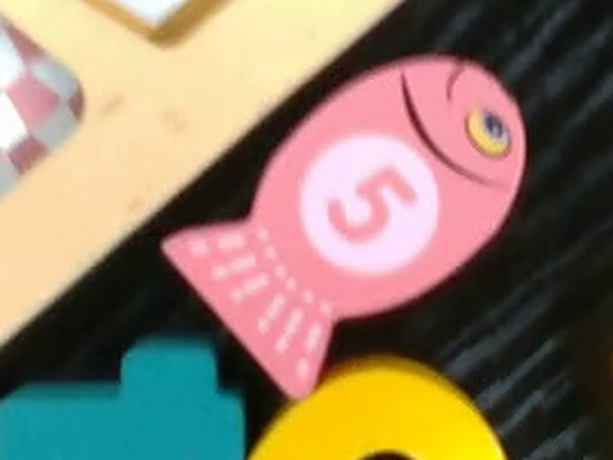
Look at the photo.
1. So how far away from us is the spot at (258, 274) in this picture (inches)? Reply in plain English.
The spot at (258, 274) lies at roughly 6.0 inches from the camera.
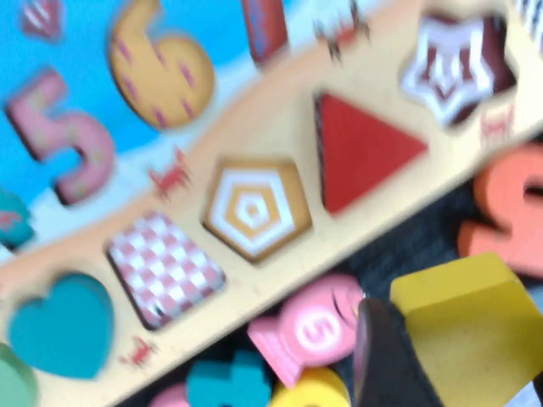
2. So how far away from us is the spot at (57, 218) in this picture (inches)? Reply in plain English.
The spot at (57, 218) lies at roughly 6.8 inches from the camera.
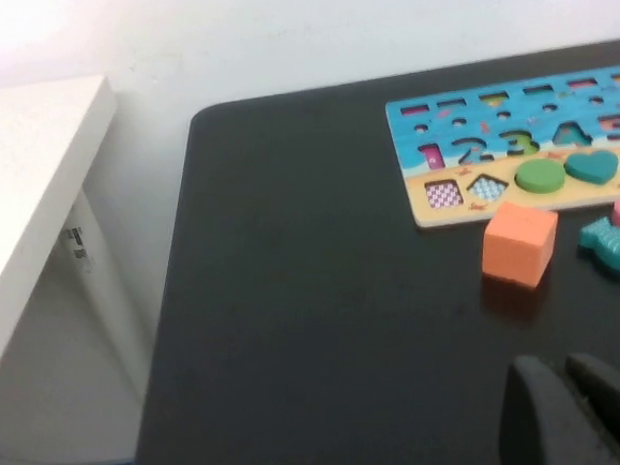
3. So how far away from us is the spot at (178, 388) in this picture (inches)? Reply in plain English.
The spot at (178, 388) lies at roughly 15.5 inches from the camera.
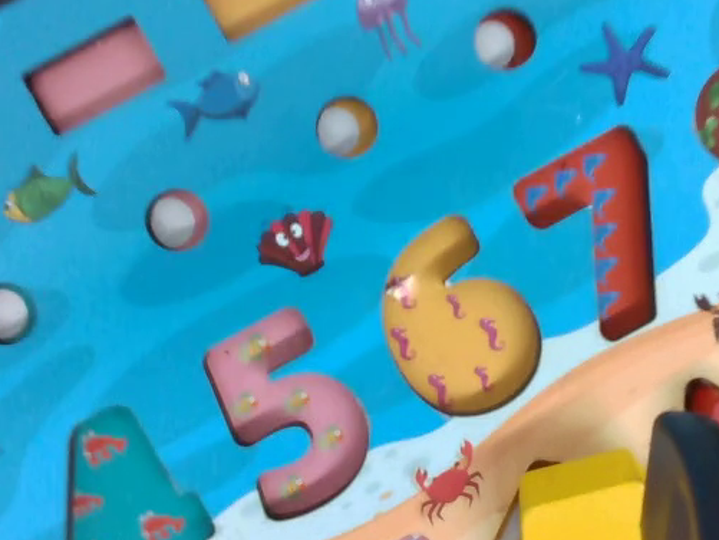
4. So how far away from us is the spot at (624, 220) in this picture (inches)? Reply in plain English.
The spot at (624, 220) lies at roughly 7.1 inches from the camera.
